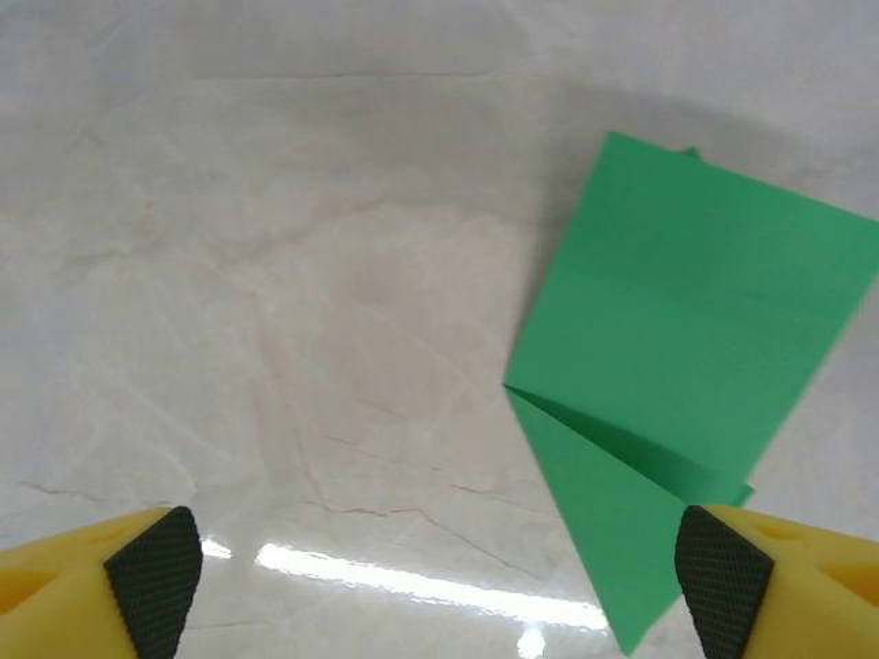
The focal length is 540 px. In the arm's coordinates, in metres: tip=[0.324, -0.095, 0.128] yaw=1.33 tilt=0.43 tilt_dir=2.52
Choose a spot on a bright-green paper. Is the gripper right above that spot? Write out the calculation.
Bright-green paper: at (703, 284)
Going straight down, the gripper lands at: (383, 409)
Gap right in the image ≈ 0.106 m
Gap up in the image ≈ 0.046 m
Image right, in the arm's axes = (cos(yaw), sin(yaw)) = (cos(1.33), sin(1.33)) = (0.238, 0.971)
Image up, in the arm's axes = (-sin(yaw), cos(yaw)) = (-0.971, 0.238)
Move = gap right * image right + gap up * image up = 0.106 * (0.238, 0.971) + 0.046 * (-0.971, 0.238) = (-0.019, 0.114) m
Target = tip + move = (0.324, -0.095) + (-0.019, 0.114) = (0.305, 0.019) m
Length of the move = sqrt((-0.019)^2 + 0.114^2) = 0.116 m
Lined up (within 0.02 m)? 0.116 >= 0.02, so no
